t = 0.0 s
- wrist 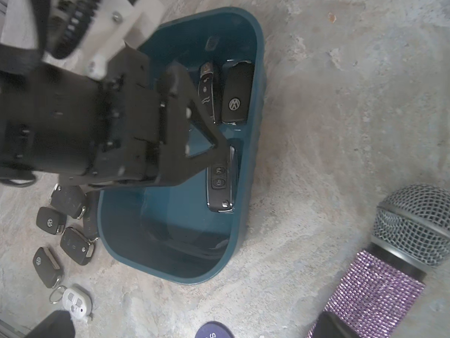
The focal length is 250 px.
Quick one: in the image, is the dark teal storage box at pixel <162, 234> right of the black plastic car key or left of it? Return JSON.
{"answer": "right"}

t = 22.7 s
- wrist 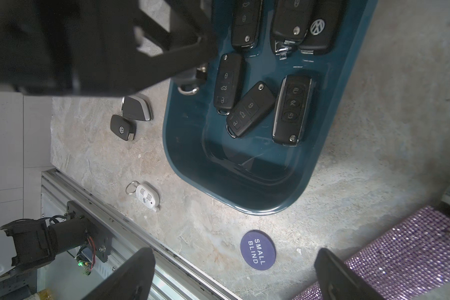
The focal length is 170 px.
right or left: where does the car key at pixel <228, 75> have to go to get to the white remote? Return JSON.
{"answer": "left"}

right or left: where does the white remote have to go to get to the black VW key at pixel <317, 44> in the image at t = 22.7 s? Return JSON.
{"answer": "right"}

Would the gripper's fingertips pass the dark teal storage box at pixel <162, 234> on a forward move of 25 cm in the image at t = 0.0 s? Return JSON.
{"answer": true}

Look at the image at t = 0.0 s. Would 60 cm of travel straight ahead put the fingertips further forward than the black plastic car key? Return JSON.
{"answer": true}

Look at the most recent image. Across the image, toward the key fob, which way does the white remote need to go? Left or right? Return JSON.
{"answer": "right"}

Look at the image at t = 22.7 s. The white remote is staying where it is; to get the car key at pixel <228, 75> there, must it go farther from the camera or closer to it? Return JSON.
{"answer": "farther"}

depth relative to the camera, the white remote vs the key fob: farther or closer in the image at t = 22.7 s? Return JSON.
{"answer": "farther"}

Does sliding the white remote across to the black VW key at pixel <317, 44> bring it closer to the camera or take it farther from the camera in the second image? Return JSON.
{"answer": "closer"}

